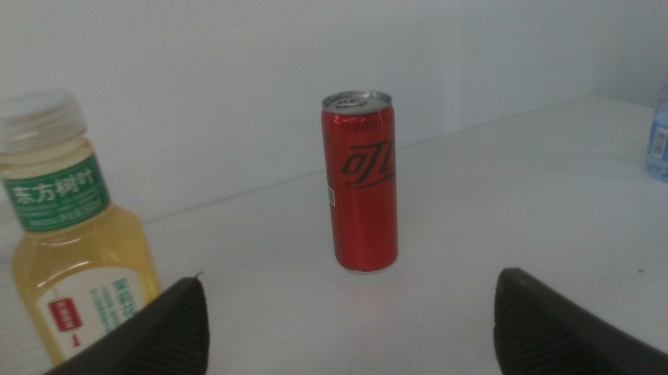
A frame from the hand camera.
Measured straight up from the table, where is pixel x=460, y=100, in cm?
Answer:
4.7cm.
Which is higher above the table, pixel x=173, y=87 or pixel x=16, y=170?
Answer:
Pixel x=16, y=170.
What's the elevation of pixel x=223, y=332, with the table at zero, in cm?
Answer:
0.0cm.
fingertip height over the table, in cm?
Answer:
16.9cm.
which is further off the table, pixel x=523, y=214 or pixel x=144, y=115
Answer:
Pixel x=144, y=115.
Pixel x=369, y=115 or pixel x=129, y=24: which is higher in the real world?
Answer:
Pixel x=129, y=24.
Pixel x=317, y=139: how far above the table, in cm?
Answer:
4.5cm.
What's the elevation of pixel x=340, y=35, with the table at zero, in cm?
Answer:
16.4cm.
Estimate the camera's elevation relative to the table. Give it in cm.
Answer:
24.8cm.
